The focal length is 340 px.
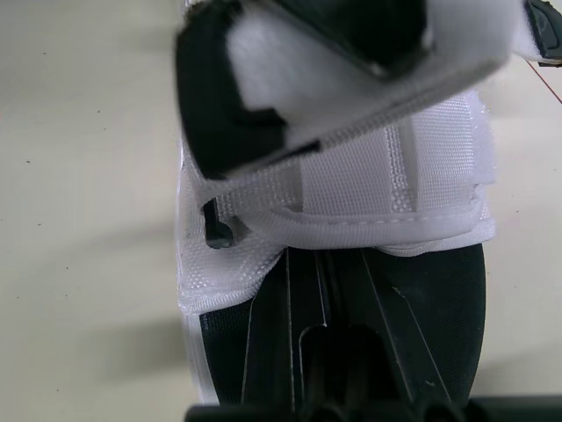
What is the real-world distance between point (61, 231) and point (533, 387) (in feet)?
0.503

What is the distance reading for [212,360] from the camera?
0.089 metres

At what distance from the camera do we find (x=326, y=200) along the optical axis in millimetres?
71

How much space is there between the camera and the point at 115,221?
0.344 feet

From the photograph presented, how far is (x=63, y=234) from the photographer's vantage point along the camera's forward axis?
3.96 inches

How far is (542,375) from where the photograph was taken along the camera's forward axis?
0.107 meters

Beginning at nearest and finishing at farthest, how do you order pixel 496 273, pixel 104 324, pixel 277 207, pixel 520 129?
pixel 277 207
pixel 104 324
pixel 496 273
pixel 520 129

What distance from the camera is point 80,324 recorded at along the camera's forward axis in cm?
9.2

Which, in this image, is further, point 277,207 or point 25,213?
point 25,213

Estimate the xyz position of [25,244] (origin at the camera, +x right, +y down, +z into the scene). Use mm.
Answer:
(-74, 9, 98)

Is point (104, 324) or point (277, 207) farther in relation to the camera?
point (104, 324)

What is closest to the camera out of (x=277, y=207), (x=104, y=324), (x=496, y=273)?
(x=277, y=207)

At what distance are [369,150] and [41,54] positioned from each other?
5.04 inches

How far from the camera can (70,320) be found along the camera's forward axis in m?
0.092

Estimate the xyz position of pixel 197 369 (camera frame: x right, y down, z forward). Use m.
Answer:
(-0.023, 0.042, 0.091)

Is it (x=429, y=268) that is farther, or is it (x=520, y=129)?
(x=520, y=129)

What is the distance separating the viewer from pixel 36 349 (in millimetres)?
88

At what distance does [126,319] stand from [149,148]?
5.6cm

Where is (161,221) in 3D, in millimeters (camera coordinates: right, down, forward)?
(-38, 2, 107)

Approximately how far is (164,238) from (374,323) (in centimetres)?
7.0

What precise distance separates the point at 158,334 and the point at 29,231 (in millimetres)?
49

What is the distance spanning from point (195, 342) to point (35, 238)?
57mm

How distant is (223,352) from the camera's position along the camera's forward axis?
0.087m
